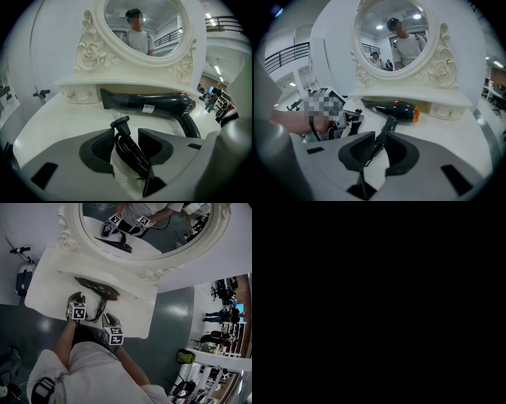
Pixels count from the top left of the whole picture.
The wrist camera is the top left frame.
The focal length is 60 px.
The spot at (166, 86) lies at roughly 18.0 centimetres from the camera.
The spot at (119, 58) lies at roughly 22.0 centimetres from the camera.
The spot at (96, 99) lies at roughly 19.5 centimetres from the camera.
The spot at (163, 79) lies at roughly 27.6 centimetres from the camera.
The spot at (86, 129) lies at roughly 13.1 centimetres from the camera.
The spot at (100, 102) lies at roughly 21.0 centimetres from the camera.
